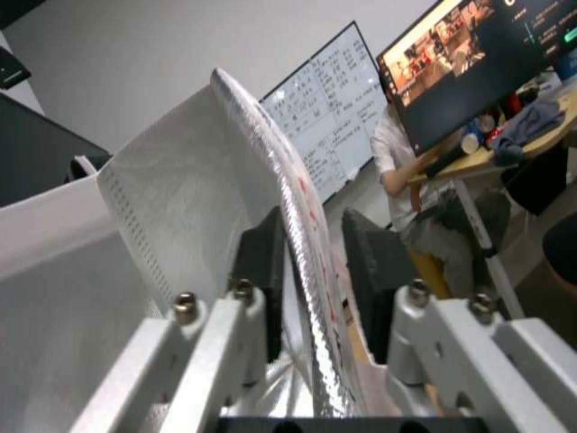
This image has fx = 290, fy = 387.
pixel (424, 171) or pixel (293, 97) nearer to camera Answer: pixel (424, 171)
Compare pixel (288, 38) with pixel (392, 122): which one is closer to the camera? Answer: pixel (392, 122)
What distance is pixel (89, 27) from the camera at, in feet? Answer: about 8.0ft
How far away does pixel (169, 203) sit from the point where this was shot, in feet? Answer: about 0.6ft
